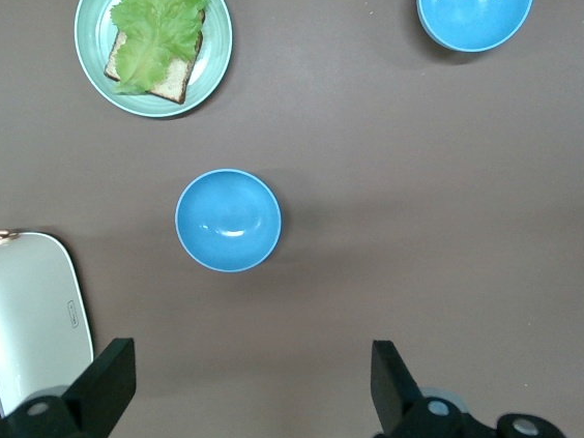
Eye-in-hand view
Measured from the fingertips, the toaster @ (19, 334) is 401 millimeters away.
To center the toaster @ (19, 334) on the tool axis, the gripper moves 279 millimeters to the left and 113 millimeters down.
